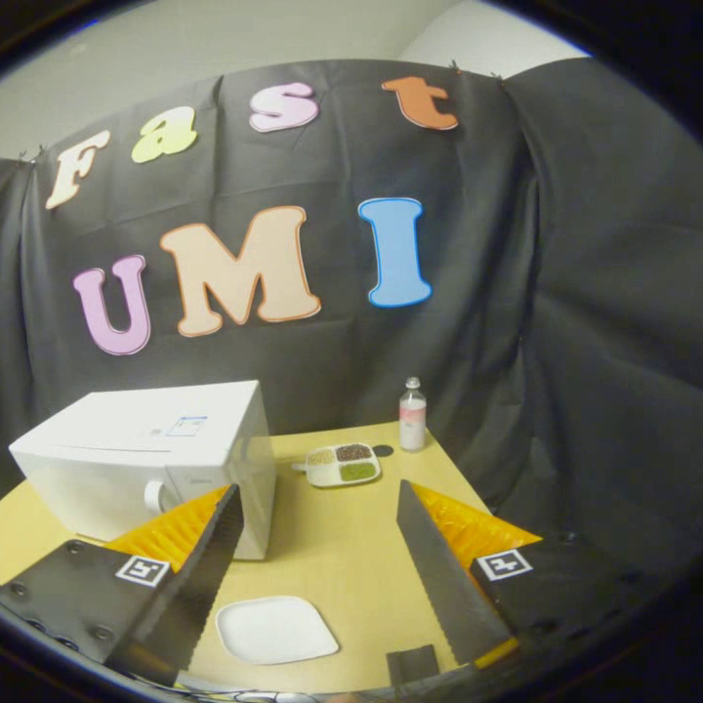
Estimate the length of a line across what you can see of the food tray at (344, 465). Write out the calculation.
Physical size: about 16.8 cm
Opposite edges: (304, 470), (379, 461)
Apparent size = sqrt((379 - 304)^2 + (470 - 461)^2) = 76 px
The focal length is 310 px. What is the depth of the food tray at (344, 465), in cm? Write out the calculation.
Distance from the camera = focal length * physical size / apparent size = 310 * 16.8 / 76 = 68.5 cm
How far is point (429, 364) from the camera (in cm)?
78.3
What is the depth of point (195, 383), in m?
0.805
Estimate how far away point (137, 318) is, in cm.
75.0
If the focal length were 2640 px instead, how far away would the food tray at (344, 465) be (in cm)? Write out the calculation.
Distance from the camera = focal length * physical size / apparent size = 2640 * 16.8 / 76 = 583.6 cm
